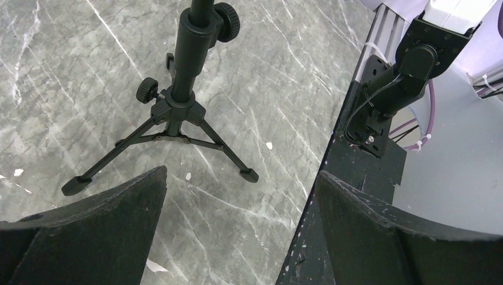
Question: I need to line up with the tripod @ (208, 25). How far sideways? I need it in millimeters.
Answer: 17 mm to the left.

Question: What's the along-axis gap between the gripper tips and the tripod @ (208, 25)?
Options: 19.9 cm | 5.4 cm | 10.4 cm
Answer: 5.4 cm

